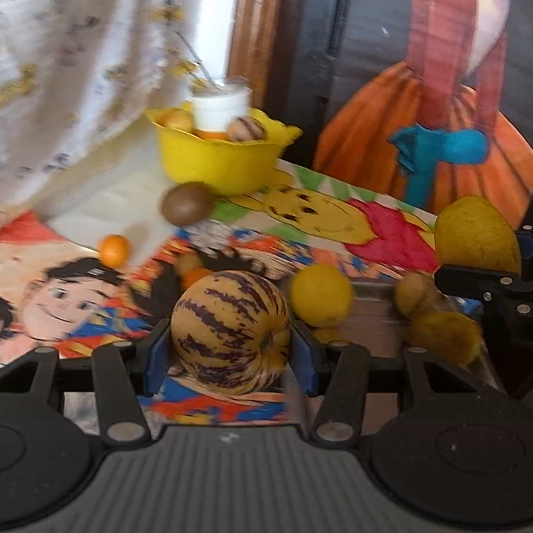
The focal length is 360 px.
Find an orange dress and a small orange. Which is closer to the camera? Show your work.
Orange dress: at (423, 89), depth ≈ 66.3 cm
Small orange: at (113, 249), depth ≈ 32.7 cm
Comparison: 32.7 < 66.3
Closer to the camera: small orange
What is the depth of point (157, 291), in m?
0.320
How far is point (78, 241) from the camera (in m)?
0.367
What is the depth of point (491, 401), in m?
0.056
